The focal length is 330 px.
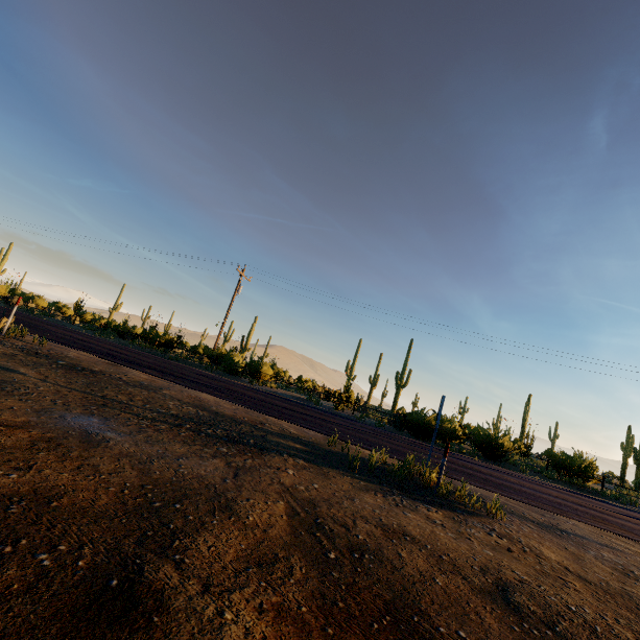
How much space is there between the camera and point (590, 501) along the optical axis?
12.0m

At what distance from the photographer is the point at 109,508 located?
8.81ft

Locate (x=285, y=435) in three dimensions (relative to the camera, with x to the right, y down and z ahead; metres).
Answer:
(-0.76, 2.61, 7.37)

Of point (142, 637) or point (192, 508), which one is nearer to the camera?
point (142, 637)

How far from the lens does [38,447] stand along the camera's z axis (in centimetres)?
339

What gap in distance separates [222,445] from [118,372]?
5549mm

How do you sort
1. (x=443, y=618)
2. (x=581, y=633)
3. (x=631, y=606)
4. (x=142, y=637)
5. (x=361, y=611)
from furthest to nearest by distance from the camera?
1. (x=631, y=606)
2. (x=581, y=633)
3. (x=443, y=618)
4. (x=361, y=611)
5. (x=142, y=637)

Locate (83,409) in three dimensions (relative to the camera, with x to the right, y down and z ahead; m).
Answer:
(-3.52, 1.36, 4.98)

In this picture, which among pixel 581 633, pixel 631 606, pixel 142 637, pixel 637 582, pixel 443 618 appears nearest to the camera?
pixel 142 637

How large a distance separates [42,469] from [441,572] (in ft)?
12.5

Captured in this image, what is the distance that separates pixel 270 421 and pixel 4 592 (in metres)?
7.15

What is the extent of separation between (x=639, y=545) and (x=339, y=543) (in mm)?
8007

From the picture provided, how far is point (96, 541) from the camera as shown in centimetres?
224

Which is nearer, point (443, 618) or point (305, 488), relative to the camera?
point (443, 618)

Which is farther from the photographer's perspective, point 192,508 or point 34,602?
point 192,508

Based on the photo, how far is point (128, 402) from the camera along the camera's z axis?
6.27 m

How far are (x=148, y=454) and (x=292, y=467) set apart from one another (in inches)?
83.8

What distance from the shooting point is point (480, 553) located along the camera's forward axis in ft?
12.9

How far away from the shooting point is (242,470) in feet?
14.3

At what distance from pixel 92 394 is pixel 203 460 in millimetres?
3231

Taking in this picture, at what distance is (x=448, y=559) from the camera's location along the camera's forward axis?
350 centimetres

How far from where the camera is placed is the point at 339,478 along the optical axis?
17.5 feet

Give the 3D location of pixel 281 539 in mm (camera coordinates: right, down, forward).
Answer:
(-346, 1983, 2970)
